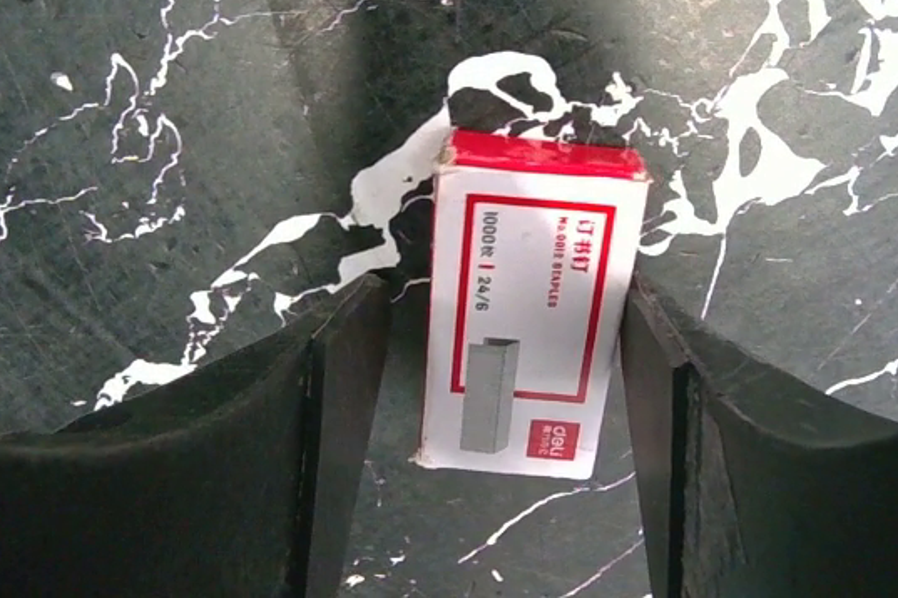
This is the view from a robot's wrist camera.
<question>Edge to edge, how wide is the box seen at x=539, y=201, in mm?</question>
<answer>About 35 mm across.</answer>
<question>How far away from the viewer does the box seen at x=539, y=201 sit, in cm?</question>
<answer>12.7 cm or so.</answer>
